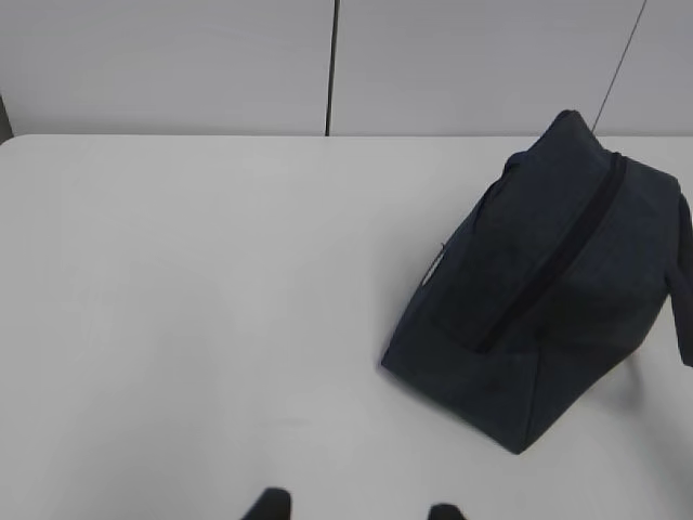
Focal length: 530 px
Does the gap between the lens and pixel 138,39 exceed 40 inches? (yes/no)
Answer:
no
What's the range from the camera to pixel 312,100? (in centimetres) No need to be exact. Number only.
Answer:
74
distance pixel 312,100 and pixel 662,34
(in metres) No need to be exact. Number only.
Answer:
0.50
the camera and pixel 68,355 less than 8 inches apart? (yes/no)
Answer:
no
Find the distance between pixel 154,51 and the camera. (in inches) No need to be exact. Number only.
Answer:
26
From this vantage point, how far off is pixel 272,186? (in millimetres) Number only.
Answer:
660
